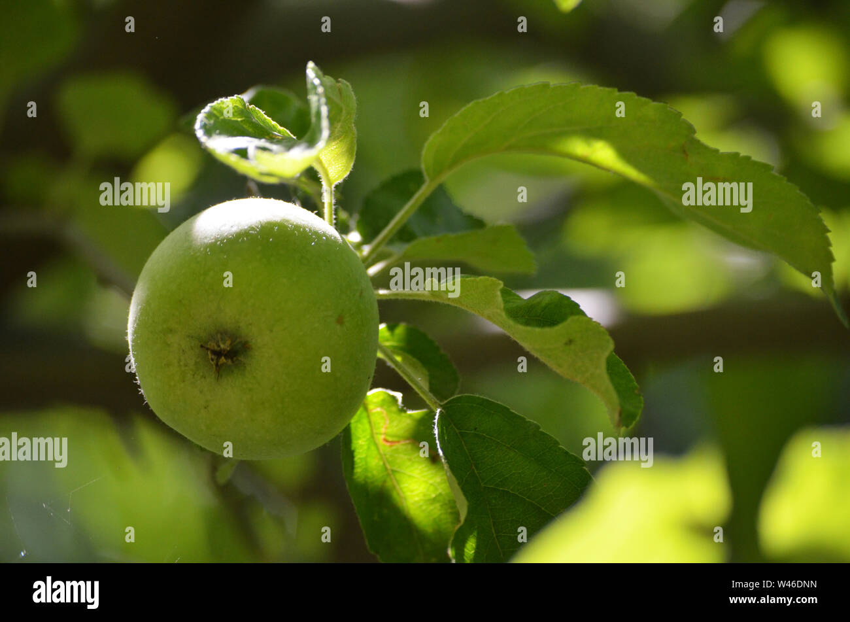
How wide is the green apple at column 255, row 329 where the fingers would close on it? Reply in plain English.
The estimated width of the green apple at column 255, row 329 is 5.5 centimeters.

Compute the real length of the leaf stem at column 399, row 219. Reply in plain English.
The length of the leaf stem at column 399, row 219 is about 2.8 centimeters.

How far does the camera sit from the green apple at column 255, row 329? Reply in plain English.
The green apple at column 255, row 329 is at a depth of 26.0 centimeters.

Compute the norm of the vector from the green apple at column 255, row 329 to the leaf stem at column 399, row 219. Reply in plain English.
The Euclidean distance from the green apple at column 255, row 329 to the leaf stem at column 399, row 219 measures 7.2 centimeters.

